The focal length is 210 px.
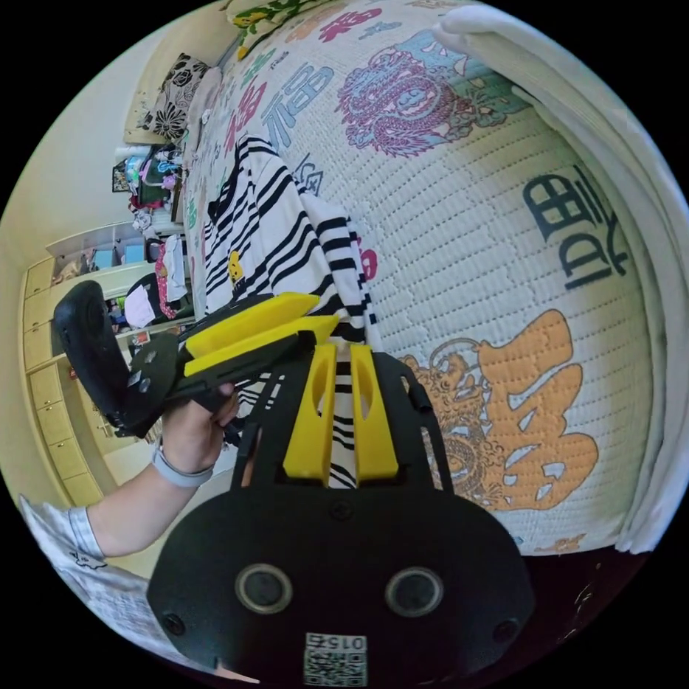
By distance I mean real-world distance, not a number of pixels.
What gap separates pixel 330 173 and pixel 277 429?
215 millimetres

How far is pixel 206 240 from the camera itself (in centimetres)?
46.6

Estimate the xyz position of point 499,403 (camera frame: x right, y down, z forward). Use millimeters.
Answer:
(107, 40, 117)

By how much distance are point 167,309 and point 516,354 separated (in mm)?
1938

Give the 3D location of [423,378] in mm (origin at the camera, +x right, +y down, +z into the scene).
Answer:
(62, 26, 155)

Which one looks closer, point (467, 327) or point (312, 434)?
point (312, 434)

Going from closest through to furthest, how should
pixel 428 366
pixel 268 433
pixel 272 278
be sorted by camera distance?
pixel 268 433
pixel 428 366
pixel 272 278

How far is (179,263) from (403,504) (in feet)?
5.74

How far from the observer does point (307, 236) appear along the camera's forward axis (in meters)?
0.19

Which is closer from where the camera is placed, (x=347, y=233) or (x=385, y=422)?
(x=385, y=422)

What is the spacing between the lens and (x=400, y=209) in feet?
0.43

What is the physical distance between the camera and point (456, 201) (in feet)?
0.34

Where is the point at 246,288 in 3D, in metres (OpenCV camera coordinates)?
(-0.165, -0.095, 0.321)

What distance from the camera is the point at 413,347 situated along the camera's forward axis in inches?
6.09

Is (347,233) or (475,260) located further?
(347,233)

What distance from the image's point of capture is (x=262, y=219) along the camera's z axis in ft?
0.77

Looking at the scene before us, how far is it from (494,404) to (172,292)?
1.74 meters

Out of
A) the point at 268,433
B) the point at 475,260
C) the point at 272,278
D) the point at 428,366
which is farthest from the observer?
the point at 272,278

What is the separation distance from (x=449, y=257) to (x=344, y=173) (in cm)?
12.2

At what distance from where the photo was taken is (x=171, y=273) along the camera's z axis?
3.679 feet

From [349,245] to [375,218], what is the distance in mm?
32

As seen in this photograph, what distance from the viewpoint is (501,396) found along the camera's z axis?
0.377ft

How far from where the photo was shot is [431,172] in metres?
0.11
